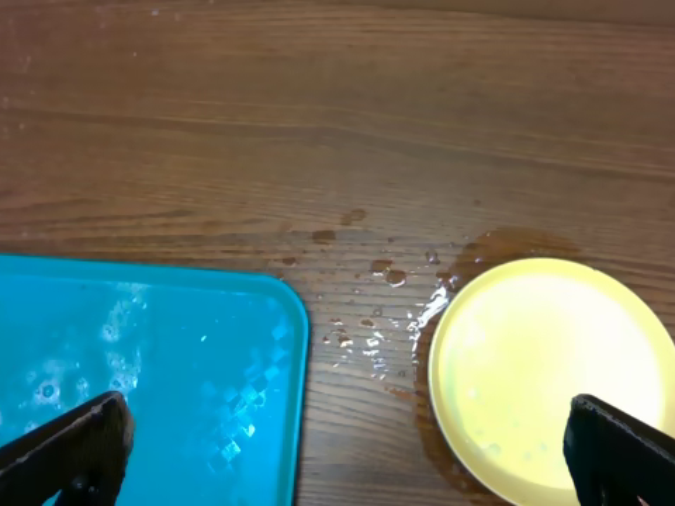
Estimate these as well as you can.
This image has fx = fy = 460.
Along where the gripper points, the separation between its tips and the pale yellow-green plate seen at <556, 374> is 21.5 cm.
Horizontally, the pale yellow-green plate seen at <556, 374> is offset from the gripper to the right.
